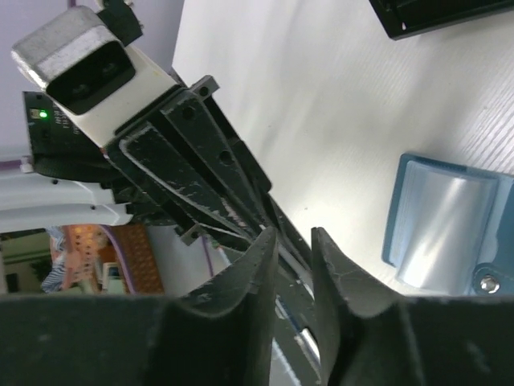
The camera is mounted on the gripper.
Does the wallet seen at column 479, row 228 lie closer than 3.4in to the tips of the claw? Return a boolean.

False

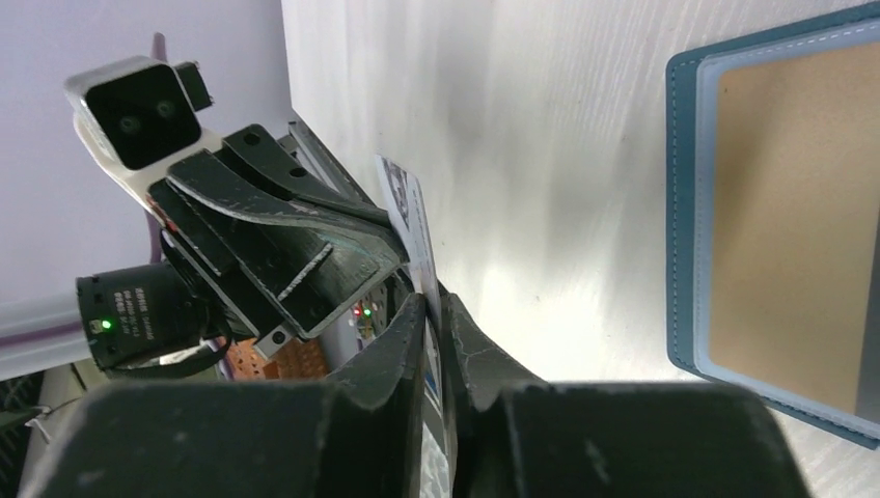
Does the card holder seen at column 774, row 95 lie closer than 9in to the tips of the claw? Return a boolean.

True

